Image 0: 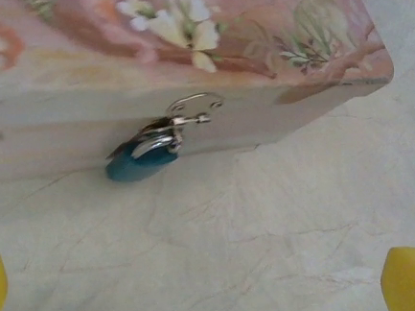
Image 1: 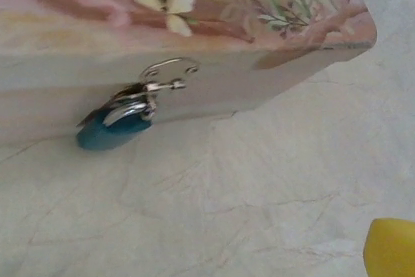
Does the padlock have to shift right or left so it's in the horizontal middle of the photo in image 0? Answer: right
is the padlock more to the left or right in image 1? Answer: left
